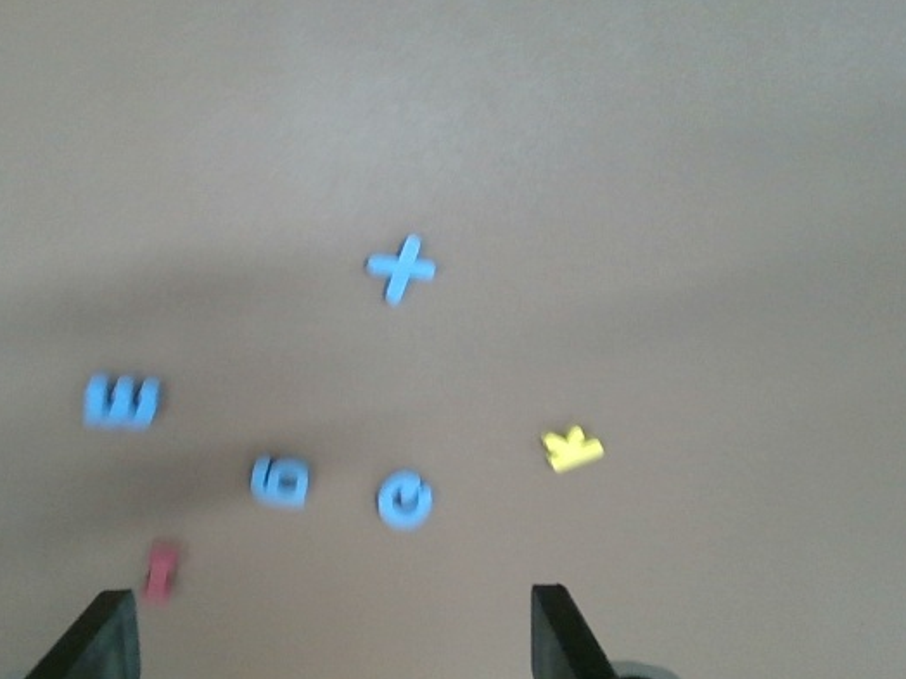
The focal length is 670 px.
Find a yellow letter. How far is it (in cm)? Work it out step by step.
Pixel: (573, 446)
Edge pixels: (544, 455), (599, 440)
Span in pixels = sqrt((599 - 544)**2 + (455 - 440)**2) = 57 px
Physical span ~ 3.4 cm
Distance from the camera = focal length * physical span / span in pixels = 670 * 3.4 / 57 = 40.0 cm
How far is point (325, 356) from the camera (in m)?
0.374
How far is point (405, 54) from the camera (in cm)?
34.6
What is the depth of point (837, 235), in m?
0.402
